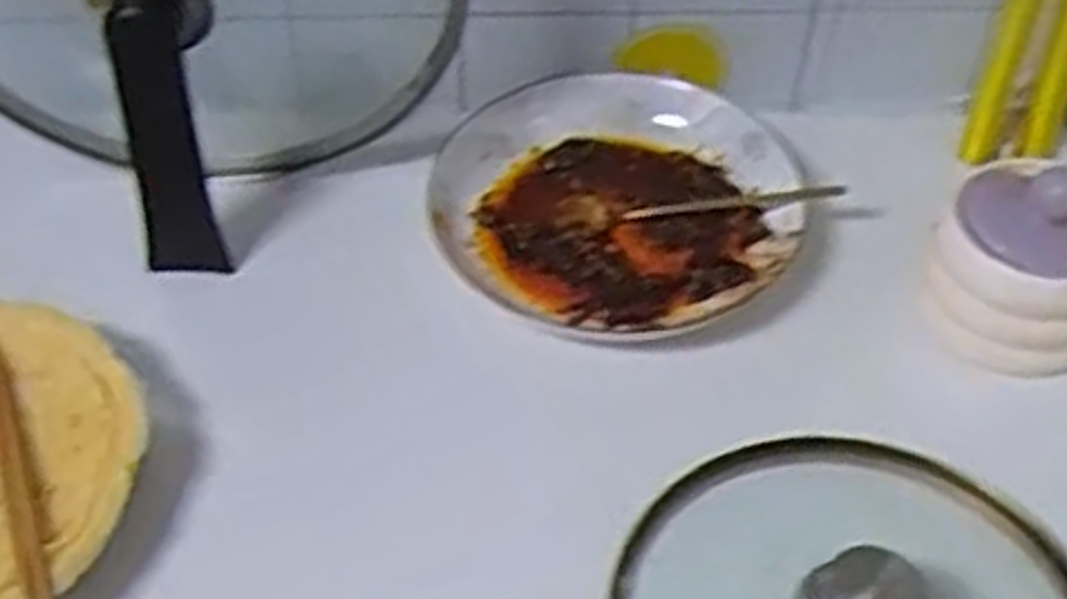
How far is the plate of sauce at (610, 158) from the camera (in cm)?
74.0
